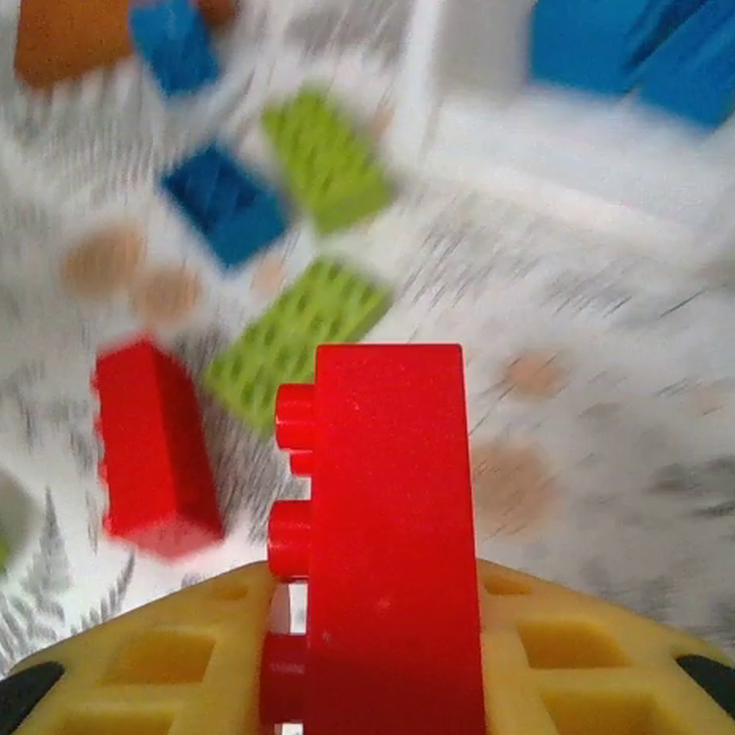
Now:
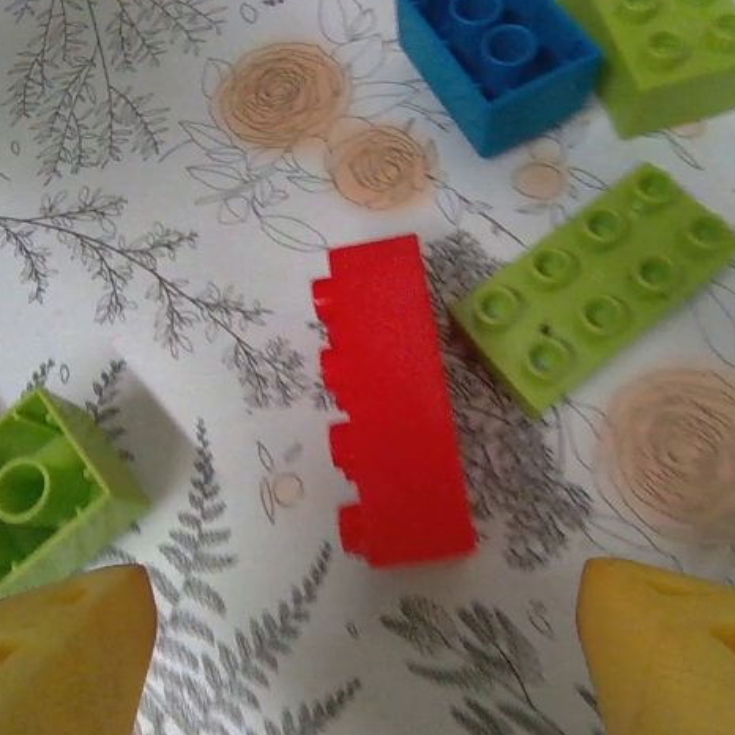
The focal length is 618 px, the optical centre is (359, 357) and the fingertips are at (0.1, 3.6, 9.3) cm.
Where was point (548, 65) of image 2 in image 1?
[242, 209]
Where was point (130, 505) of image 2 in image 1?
out of view
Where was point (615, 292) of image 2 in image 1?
[298, 340]
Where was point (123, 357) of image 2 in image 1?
out of view
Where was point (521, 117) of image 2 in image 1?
[241, 242]
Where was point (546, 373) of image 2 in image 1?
[256, 401]
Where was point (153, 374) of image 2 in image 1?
[16, 466]
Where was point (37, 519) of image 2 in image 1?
out of view
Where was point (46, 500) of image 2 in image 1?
out of view
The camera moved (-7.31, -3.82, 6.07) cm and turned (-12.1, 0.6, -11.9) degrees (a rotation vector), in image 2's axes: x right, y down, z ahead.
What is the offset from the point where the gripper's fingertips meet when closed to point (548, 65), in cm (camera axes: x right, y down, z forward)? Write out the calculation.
In image 1: (242, 209)
Lens distortion: small
Without the rotation = (242, 209) rotated by (12.1, -0.6, 11.9) degrees = (276, 37)
Disparity in x = 276 - 548 = -272 px
Pixels from centre = 276 - 359 = -83 px
Depth = (focal length * move right - pixels from centre * move ahead) / disparity = (618 * (-7.31) - (-83) * 6.07) / (-272) = (-4517.58 - (-503.81)) / (-272) = -4013.77 / (-272) = 14.8 cm
Right of the camera = (x - centre x) * depth / focal length = (548 - 359) * 14.8 / 618 = 4.5 cm
Down from the camera = (y - centre y) * depth / focal length = (65 - 357) * 14.8 / 618 = -7.0 cm
From the fingertips = (right, down, depth) - fingertips = (4.5, -7.0, 14.8) - (0.1, 3.6, 9.3) = (4.4, -10.6, 5.5) cm
Would closing now pinch that exact spot? no
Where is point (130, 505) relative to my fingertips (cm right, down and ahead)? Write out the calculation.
In image 1: out of view, so can't triangulate
Depth by eye ~ 13.2 cm
Right of the camera = (x - centre x) * depth / focal length = (130 - 359) * 13.2 / 618 = -4.9 cm
Down from the camera = (y - centre y) * depth / focal length = (505 - 357) * 13.2 / 618 = 3.2 cm
From the fingertips = (right, down, depth) - fingertips = (-4.9, 3.2, 13.2) - (0.1, 3.6, 9.3) = (-5.0, -0.4, 3.9) cm
Would closing now pinch that exact spot? no
